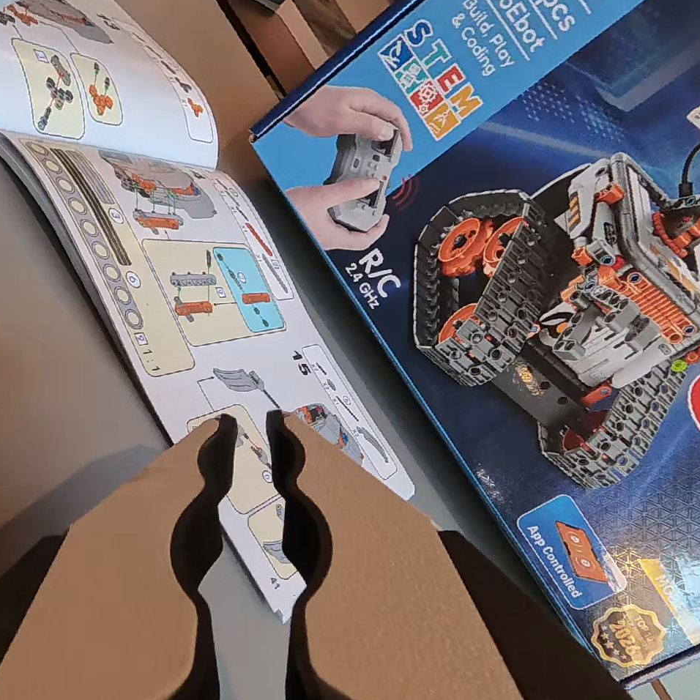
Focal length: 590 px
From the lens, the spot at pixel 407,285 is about 29.5 cm away.
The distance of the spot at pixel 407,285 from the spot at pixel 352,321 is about 5.4 cm.
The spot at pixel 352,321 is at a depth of 34.1 cm.
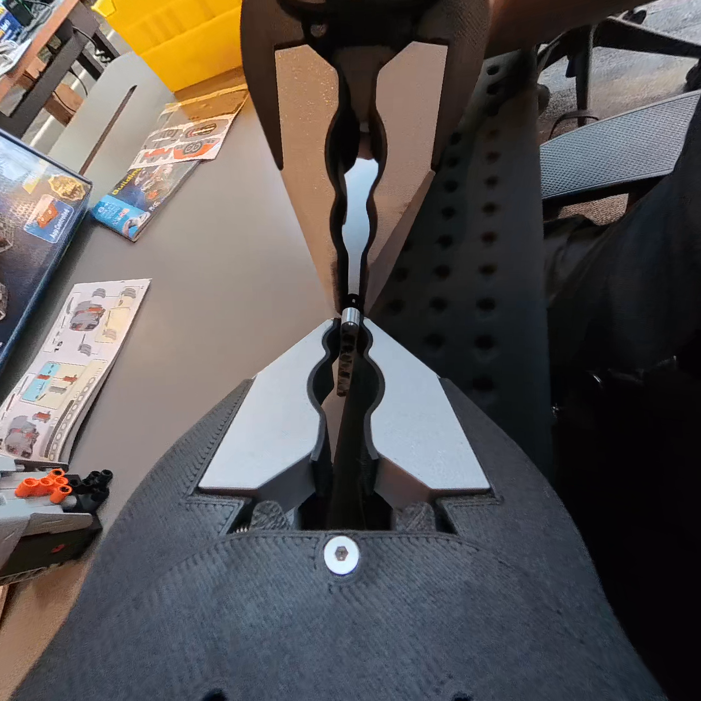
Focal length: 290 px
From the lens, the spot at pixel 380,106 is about 11.3 cm away.
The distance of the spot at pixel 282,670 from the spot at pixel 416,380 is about 7.2 cm.
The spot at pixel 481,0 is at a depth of 10.4 cm.
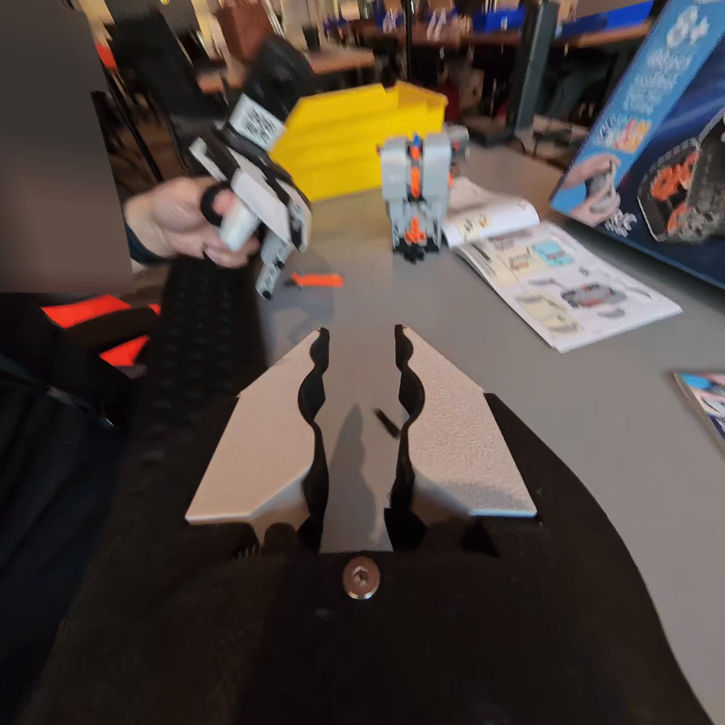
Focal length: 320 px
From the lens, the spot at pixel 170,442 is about 21.6 cm away.
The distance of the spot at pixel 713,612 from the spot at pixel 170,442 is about 30.5 cm.
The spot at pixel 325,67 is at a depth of 134.0 cm.
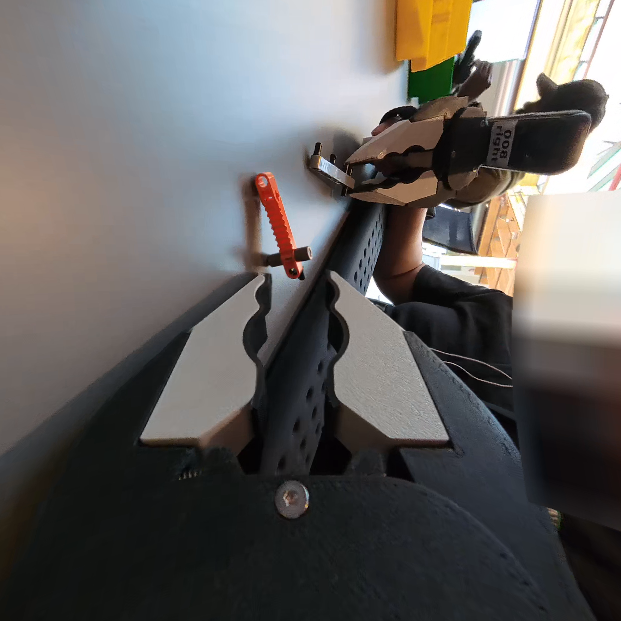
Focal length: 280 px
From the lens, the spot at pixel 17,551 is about 6.4 cm away.
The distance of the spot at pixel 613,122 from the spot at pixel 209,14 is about 727.2 cm.
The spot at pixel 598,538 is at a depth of 25.6 cm.
